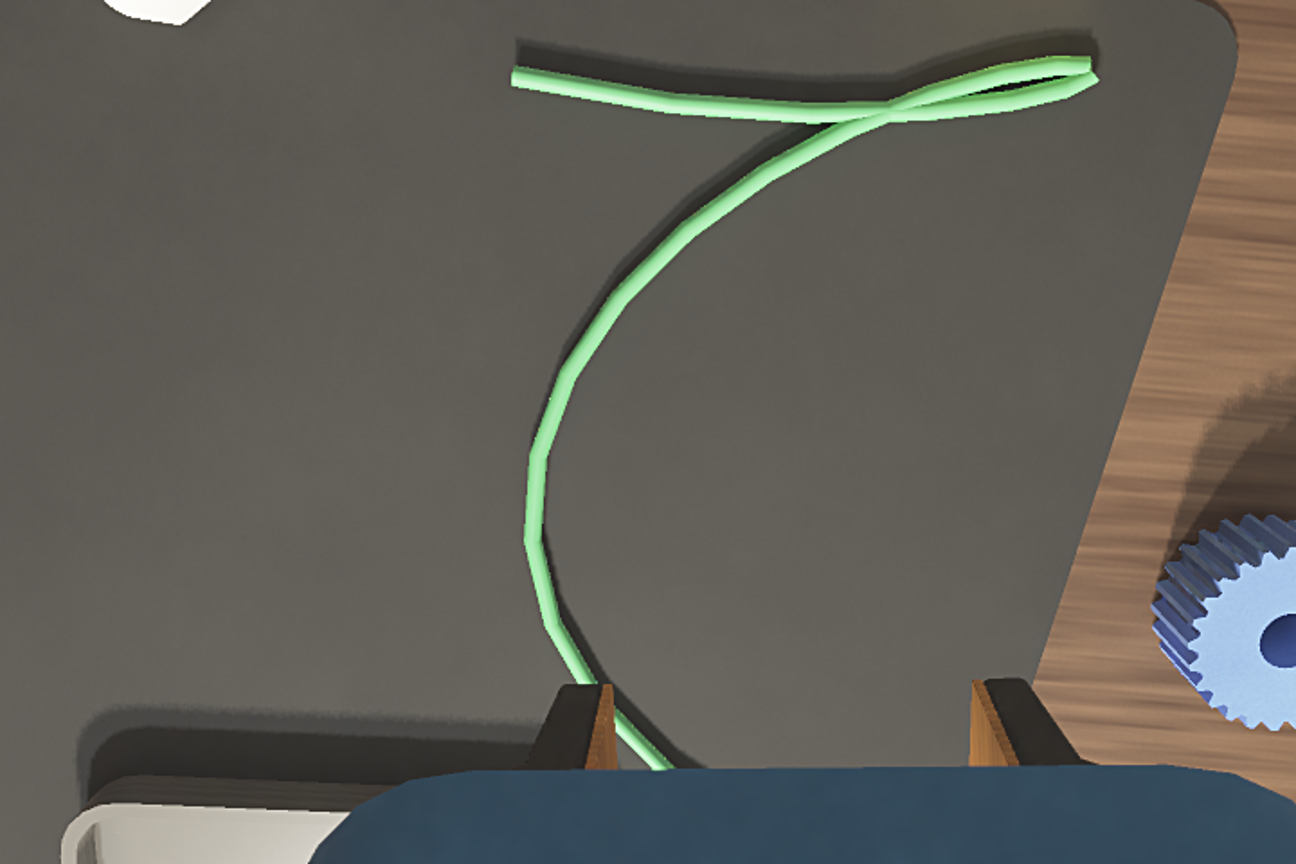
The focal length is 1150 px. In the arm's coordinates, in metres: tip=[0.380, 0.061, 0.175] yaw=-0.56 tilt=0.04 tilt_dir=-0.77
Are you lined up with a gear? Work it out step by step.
Gear: pixel (1253, 591)
Where the gripper would land: (752, 523)
Gap right in the picture ≈ 0.106 m
Gap up in the picture ≈ -0.013 m
Picture right, in the arm's axes = (cos(yaw), sin(yaw)) = (cos(-0.56), sin(-0.56)) = (0.847, -0.531)
Picture up, in the arm's axes = (-sin(yaw), cos(yaw)) = (0.531, 0.847)
Move = gap right × picture right + gap up × picture up = 0.106 × (0.847, -0.531) + (-0.013) × (0.531, 0.847) = (0.083, -0.067) m
Target = tip + move = (0.380, 0.061) + (0.083, -0.067) = (0.463, -0.006) m
Length of the move = √(0.083² + (-0.067)²) = 0.107 m
Lined up (within 0.02 m)? 0.107 ≥ 0.02, so no
